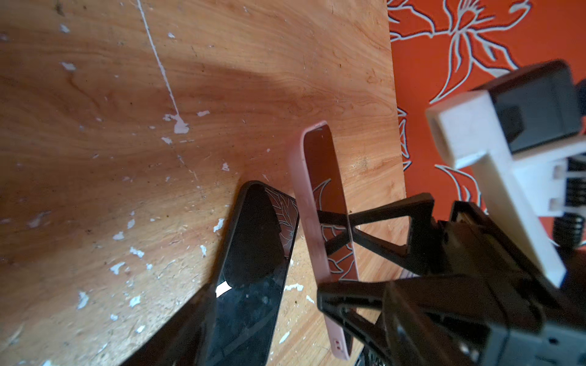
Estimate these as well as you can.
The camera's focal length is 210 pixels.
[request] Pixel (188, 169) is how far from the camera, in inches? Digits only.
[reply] 6.0
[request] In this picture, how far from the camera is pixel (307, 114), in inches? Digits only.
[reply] 10.2
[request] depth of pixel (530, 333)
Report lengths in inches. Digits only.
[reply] 2.9
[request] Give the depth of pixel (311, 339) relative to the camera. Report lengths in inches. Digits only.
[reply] 9.7
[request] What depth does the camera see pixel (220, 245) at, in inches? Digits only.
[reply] 6.6
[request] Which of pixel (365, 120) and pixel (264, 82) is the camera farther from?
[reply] pixel (365, 120)
